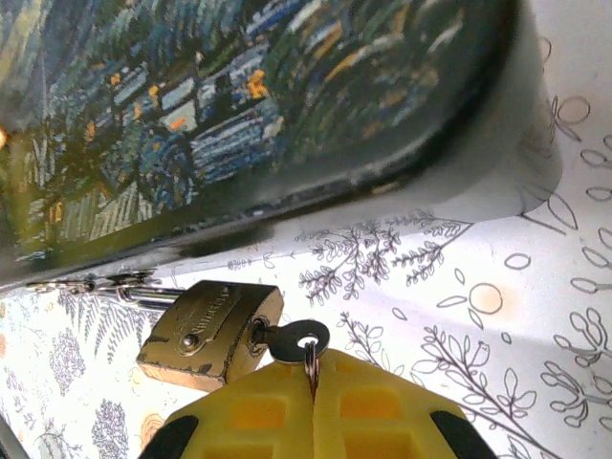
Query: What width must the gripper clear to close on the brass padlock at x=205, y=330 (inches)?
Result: 1.0 in.
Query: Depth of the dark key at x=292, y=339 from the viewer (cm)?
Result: 8.6 cm.
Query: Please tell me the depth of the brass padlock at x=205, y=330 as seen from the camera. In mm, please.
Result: 83 mm.
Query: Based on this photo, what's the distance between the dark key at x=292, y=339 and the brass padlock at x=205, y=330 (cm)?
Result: 2.0 cm.
